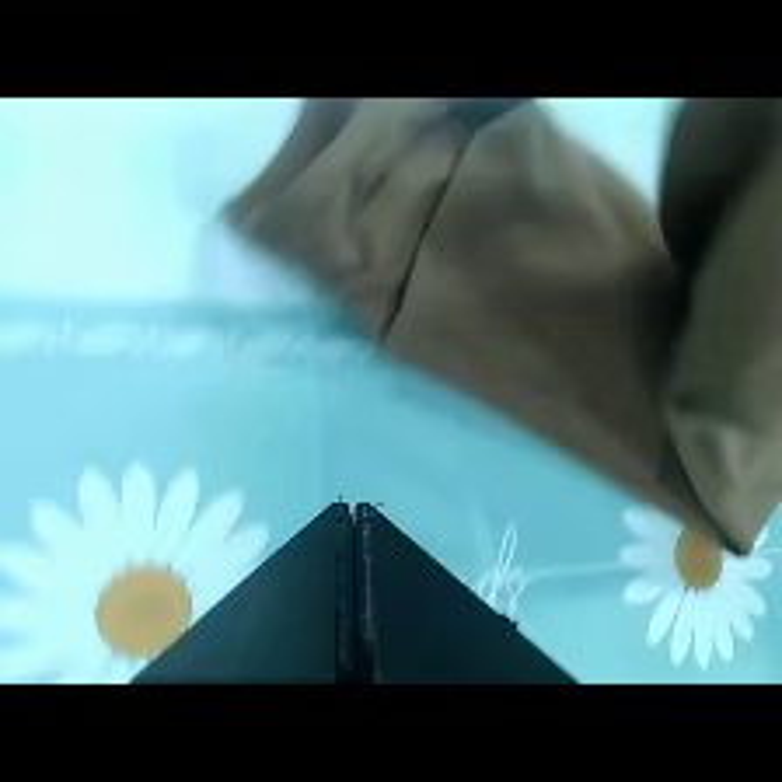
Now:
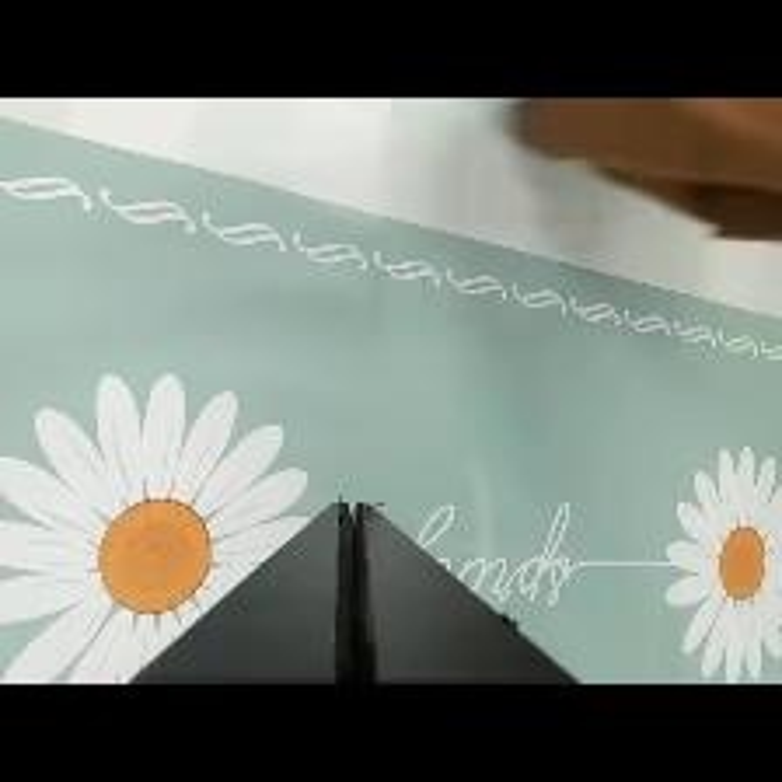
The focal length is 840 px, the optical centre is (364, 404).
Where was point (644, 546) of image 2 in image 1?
[595, 552]
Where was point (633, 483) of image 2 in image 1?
[577, 497]
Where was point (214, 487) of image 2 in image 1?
[187, 549]
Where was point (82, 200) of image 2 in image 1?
[48, 332]
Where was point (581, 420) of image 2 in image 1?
[517, 448]
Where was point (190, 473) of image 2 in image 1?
[164, 540]
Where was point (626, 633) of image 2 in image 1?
[588, 633]
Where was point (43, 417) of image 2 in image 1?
[36, 510]
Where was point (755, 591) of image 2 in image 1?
[716, 580]
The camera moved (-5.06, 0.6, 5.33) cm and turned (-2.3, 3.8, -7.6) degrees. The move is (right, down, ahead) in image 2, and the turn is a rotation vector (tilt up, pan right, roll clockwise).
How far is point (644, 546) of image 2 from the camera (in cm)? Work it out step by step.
Same point in image 1: (595, 552)
Lens distortion: small
Without the rotation = (595, 552) rotated by (2.3, -3.8, 7.6) degrees = (516, 540)
Parallax in x = 516 - 644 = -128 px
Pixels from centre = 516 - 364 = 152 px
Depth = (focal length × move right - pixels from centre × move ahead) / parallax = (840 × (-5.06) - 152 × 5.33) / (-128) = (-4250.4 - 810.16) / (-128) = -5060.56 / (-128) = 39.5 cm
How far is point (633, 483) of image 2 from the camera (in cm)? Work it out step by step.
Same point in image 1: (577, 497)
Lens distortion: small
Without the rotation = (577, 497) rotated by (2.3, -3.8, 7.6) degrees = (506, 485)
Parallax in x = 506 - 633 = -127 px
Pixels from centre = 506 - 364 = 142 px
Depth = (focal length × move right - pixels from centre × move ahead) / parallax = (840 × (-5.06) - 142 × 5.33) / (-127) = (-4250.4 - 756.86) / (-127) = -5007.26 / (-127) = 39.4 cm
